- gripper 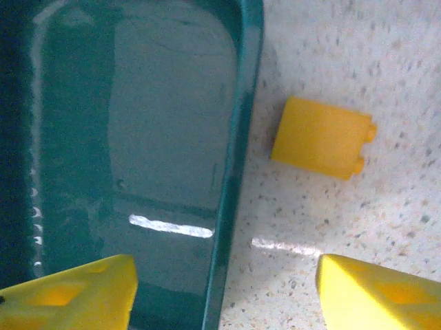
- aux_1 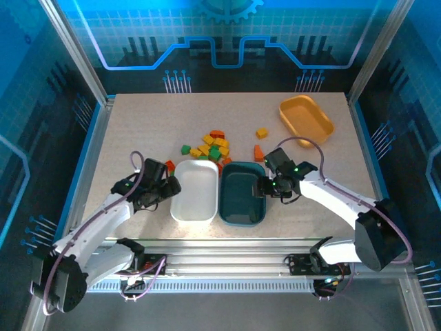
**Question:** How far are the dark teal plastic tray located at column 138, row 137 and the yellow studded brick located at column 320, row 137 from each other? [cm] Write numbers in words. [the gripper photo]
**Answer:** ten centimetres

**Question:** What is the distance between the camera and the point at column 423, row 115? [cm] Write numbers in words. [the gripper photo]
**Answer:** thirteen centimetres

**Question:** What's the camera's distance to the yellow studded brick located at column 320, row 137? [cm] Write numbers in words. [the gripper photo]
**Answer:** twelve centimetres

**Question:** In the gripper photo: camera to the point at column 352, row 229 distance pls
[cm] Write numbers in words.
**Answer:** fourteen centimetres

